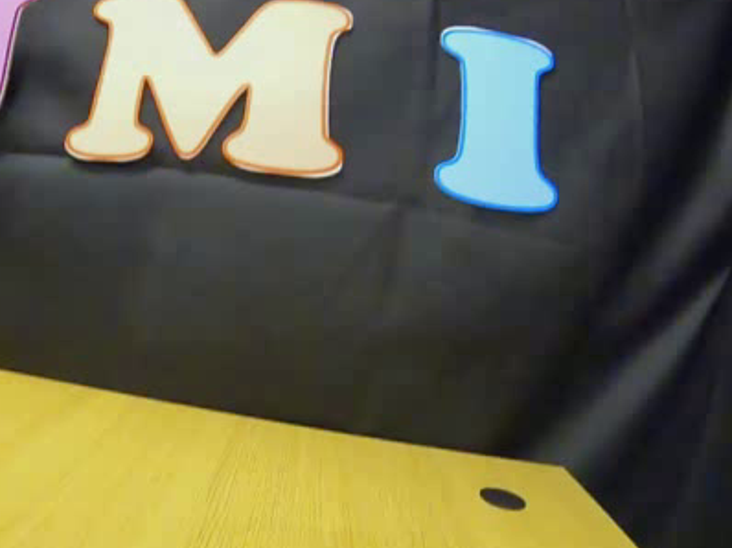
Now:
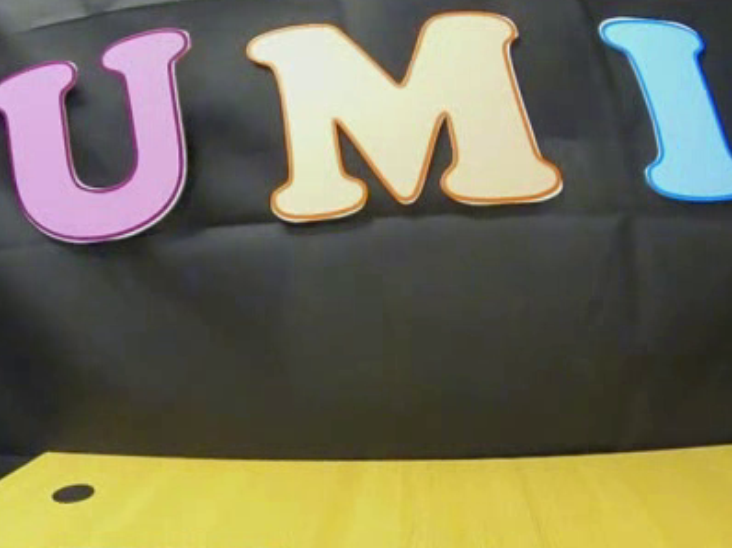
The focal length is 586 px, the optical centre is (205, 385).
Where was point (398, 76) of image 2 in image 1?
[218, 47]
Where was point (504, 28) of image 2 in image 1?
[340, 19]
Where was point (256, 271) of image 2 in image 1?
[38, 198]
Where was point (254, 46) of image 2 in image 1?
[102, 5]
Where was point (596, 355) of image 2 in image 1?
[338, 328]
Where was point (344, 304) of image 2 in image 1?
[105, 240]
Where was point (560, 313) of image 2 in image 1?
[308, 282]
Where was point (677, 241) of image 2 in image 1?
[450, 240]
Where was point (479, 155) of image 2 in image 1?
[267, 126]
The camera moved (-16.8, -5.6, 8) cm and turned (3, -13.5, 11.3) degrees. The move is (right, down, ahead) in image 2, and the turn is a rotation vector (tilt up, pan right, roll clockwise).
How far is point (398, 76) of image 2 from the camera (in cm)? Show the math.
In image 1: (218, 47)
Lens distortion: too large to triangulate
Depth ≈ 64.5 cm
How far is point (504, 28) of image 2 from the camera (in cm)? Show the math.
In image 1: (340, 19)
Lens distortion: too large to triangulate
Depth ≈ 58.0 cm
